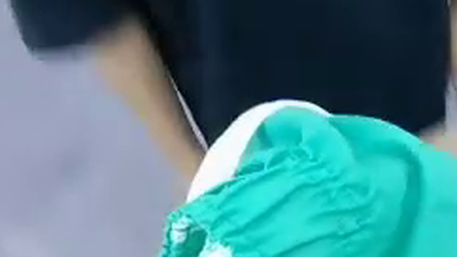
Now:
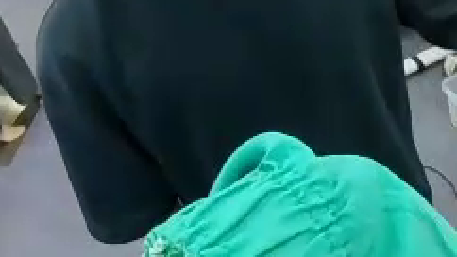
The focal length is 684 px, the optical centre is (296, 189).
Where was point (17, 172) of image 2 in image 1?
out of view
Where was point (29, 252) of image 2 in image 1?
out of view
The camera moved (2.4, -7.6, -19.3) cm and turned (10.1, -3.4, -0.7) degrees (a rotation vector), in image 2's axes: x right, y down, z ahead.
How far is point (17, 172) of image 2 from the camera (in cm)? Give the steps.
In image 1: out of view, so can't triangulate
Depth by eye: about 245.1 cm
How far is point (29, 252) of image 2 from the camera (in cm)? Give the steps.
In image 1: out of view, so can't triangulate
Depth by eye: about 219.8 cm
